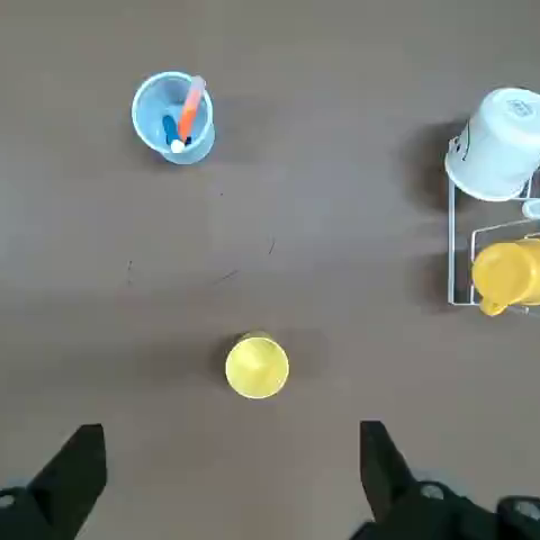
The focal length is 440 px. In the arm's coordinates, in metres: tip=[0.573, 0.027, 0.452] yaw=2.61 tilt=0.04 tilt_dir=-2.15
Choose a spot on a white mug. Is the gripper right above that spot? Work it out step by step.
White mug: at (506, 147)
Where the gripper would land: (254, 288)
Error right in the picture ≈ 0.260 m
Error up in the picture ≈ 0.156 m
Picture right, in the arm's axes = (cos(yaw), sin(yaw)) = (cos(2.61), sin(2.61)) = (-0.862, 0.507)
Picture up, in the arm's axes = (-sin(yaw), cos(yaw)) = (-0.507, -0.862)
Move = error right * picture right + error up * picture up = 0.260 * (-0.862, 0.507) + 0.156 * (-0.507, -0.862) = (-0.303, -0.003) m
Goal = tip + move = (0.573, 0.027) + (-0.303, -0.003) = (0.270, 0.024) m
Distance to move = sqrt((-0.303)^2 + (-0.003)^2) = 0.303 m
Lined up (within 0.02 m)? 0.303 >= 0.02, so no
